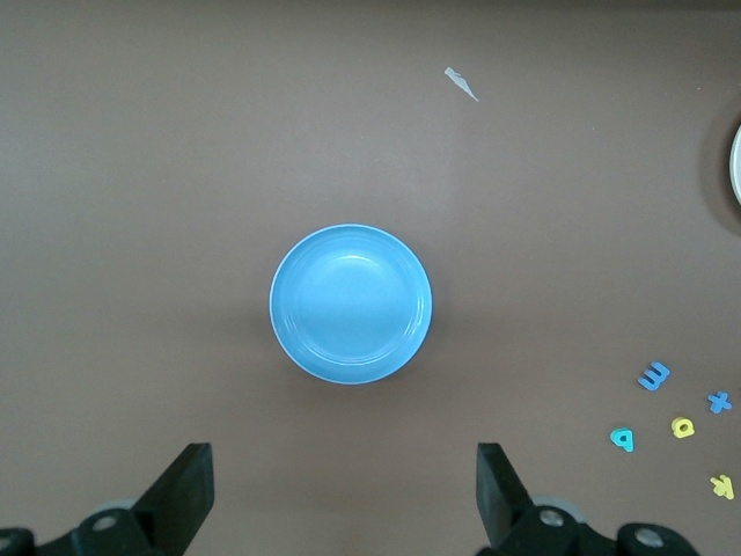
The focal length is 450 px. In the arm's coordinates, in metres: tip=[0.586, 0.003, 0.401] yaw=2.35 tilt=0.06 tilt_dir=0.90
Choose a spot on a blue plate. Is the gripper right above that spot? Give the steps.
Blue plate: pixel (351, 295)
Spot straight below the gripper: (363, 286)
Gap right in the picture ≈ -0.015 m
Gap up in the picture ≈ -0.011 m
Picture right, in the arm's axes = (cos(yaw), sin(yaw)) = (cos(2.35), sin(2.35)) = (-0.703, 0.711)
Picture up, in the arm's axes = (-sin(yaw), cos(yaw)) = (-0.711, -0.703)
Move = gap right × picture right + gap up × picture up = -0.015 × (-0.703, 0.711) + (-0.011) × (-0.711, -0.703) = (0.018, -0.003) m
Goal = tip + move = (0.586, 0.003) + (0.018, -0.003) = (0.604, 0.000) m
Length of the move = √(0.018² + (-0.003)²) = 0.018 m
Lined up (within 0.02 m)? 0.018 < 0.02, so yes
